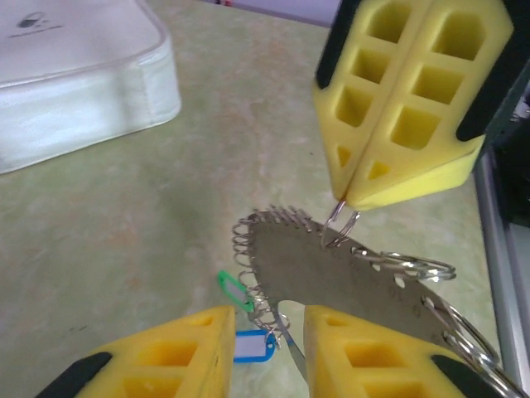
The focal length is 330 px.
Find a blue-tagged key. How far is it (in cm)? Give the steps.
Location: (252, 348)
Edge pixels: (254, 330), (254, 361)
Size in the image = 361 - 330 = 31 px
True size ≈ 2.3 cm
Distance from the camera = focal length · true size / size in the image = 330 · 2.3 / 31 = 24.5 cm
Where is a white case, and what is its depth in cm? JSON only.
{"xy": [89, 74], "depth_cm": 31.8}
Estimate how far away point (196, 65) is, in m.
0.496
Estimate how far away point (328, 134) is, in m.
0.101
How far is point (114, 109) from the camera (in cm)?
35.5
